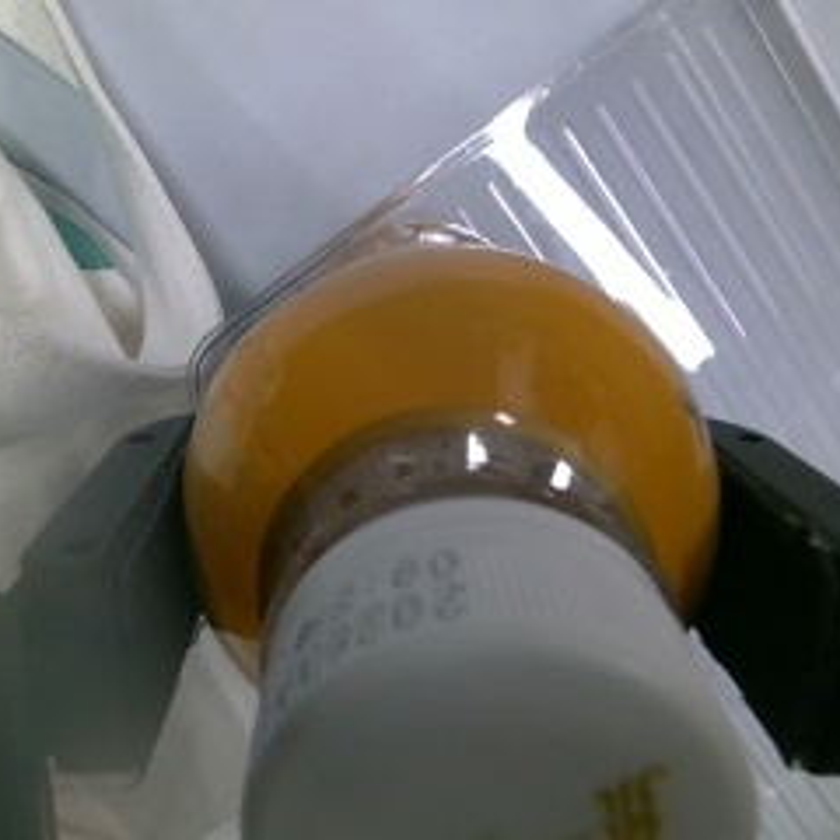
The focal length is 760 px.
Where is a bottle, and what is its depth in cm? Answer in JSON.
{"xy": [453, 484], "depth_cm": 6.7}
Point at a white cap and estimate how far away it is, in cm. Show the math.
Pixel: (488, 708)
Endpoints: (267, 668), (698, 668)
Size in the image = 698 - 267 = 431 px
Actual size ~ 3.1 cm
Depth = focal length * actual size / size in the image = 760 * 3.1 / 431 = 5.5 cm
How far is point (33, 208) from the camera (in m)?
0.154
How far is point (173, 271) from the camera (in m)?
0.168
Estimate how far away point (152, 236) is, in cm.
17.1
